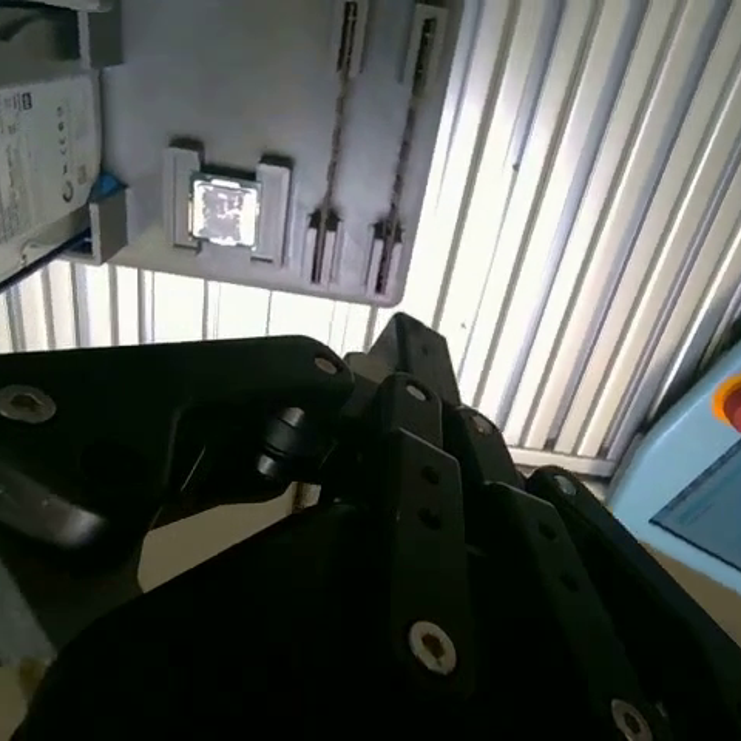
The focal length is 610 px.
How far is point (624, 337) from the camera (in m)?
0.388
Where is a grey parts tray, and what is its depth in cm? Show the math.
Pixel: (224, 91)
Edges: (103, 106), (431, 155)
Size in pixels = √((431 − 103)² + (155 − 106)²) = 332 px
Actual size ≈ 17.0 cm
Distance from the camera = focal length × actual size / size in pixels = 610 × 17.0 / 332 = 31.2 cm
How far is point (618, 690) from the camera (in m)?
0.066
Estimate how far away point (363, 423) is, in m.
0.109
